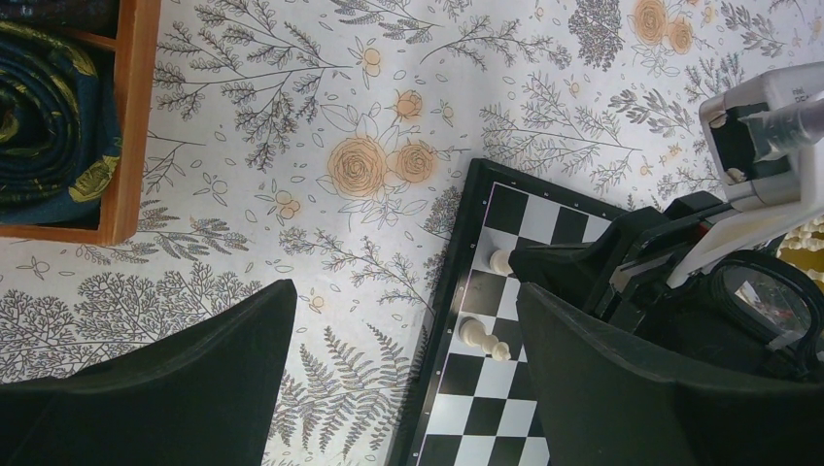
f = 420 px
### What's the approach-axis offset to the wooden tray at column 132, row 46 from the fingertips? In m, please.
0.098m from the fingertips.

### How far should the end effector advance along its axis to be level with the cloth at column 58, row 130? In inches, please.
Something like 2.8in.

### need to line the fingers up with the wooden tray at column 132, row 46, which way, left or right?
I'm going with left.

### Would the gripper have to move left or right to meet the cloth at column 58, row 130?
It's left for the cloth at column 58, row 130.

